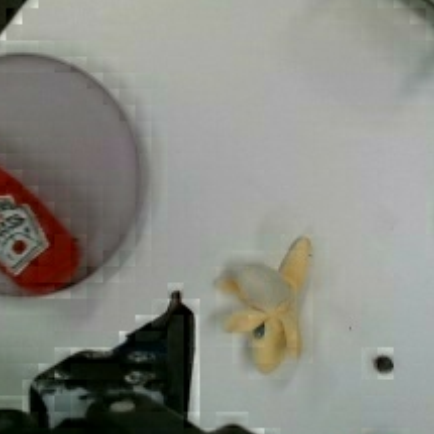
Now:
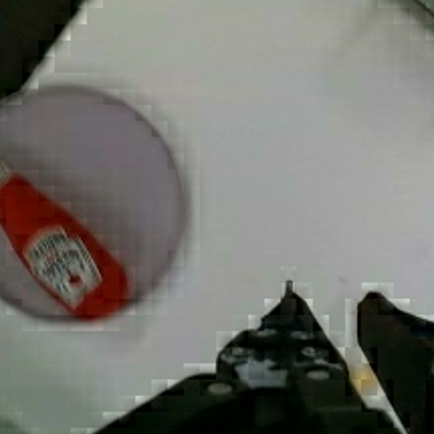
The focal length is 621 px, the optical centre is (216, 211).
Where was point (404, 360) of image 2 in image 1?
on the gripper
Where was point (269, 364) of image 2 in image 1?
on the gripper
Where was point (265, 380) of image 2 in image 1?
on the gripper
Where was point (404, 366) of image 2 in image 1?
on the gripper
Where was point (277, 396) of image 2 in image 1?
on the gripper
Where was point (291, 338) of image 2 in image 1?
on the gripper
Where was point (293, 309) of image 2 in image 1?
on the gripper
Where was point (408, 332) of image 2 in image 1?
on the gripper
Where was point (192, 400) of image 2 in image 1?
on the gripper
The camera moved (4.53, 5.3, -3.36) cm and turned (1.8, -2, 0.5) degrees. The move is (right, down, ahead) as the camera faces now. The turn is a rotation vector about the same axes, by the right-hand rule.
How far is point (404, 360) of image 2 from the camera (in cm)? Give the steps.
Same point in image 1: it moves with the camera, so can't triangulate
Depth ≈ 14.1 cm
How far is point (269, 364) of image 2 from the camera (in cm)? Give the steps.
Same point in image 1: it moves with the camera, so can't triangulate
Depth ≈ 12.0 cm
